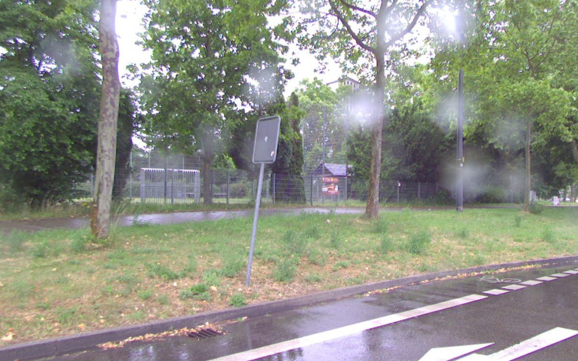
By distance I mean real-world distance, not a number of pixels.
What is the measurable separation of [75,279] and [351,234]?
22.6 ft

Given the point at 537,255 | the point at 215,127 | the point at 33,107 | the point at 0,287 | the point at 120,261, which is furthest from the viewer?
the point at 215,127

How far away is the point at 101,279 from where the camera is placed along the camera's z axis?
645 cm

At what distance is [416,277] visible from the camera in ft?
28.6

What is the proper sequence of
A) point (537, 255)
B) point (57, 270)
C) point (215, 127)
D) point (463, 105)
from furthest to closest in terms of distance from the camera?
point (463, 105)
point (215, 127)
point (537, 255)
point (57, 270)

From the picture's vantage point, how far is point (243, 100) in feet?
73.8

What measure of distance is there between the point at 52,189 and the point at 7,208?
1.84m

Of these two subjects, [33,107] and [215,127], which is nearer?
[33,107]

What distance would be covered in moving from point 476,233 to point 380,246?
4914 millimetres

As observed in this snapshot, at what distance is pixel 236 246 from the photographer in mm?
8989

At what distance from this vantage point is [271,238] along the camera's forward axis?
10.4m

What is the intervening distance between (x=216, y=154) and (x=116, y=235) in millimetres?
13789

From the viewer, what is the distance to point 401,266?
9.21 m

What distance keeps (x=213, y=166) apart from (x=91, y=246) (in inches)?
562

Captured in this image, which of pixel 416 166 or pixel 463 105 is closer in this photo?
pixel 463 105

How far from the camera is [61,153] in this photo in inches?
576

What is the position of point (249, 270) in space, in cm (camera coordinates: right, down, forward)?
(-64, 141, 773)

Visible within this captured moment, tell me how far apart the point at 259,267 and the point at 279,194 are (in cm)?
1539

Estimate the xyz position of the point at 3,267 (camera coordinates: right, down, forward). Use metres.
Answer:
(-4.00, 1.17, 6.72)

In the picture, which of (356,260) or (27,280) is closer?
(27,280)

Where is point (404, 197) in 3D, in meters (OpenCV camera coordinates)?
(7.05, 1.01, 28.71)

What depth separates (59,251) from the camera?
7.69 metres

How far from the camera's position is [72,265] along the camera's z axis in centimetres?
705
